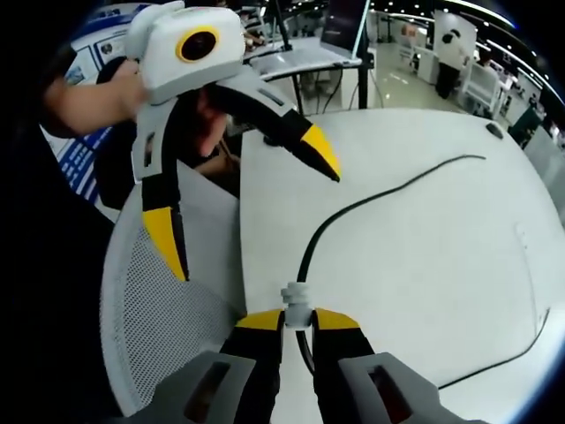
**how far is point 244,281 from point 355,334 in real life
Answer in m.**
0.21 m

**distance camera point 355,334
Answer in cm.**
7 cm

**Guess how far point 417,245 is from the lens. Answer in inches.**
9 in

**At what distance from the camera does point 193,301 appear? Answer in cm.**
21 cm

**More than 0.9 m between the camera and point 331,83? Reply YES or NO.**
YES

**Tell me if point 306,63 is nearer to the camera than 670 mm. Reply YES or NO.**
YES

